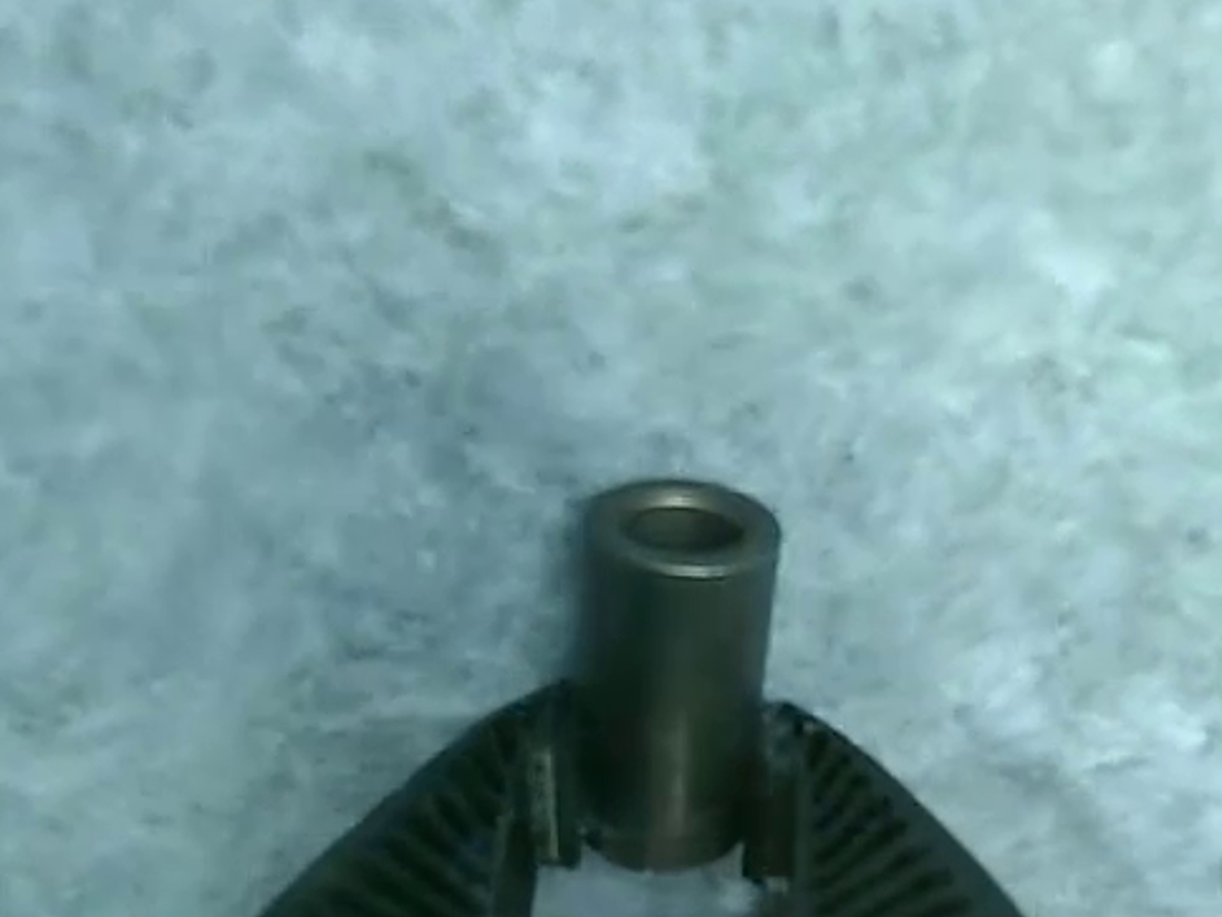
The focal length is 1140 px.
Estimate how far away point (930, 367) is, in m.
0.103
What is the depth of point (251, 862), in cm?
12.8
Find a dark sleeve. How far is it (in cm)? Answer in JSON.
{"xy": [680, 640], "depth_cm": 9.8}
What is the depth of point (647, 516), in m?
0.104
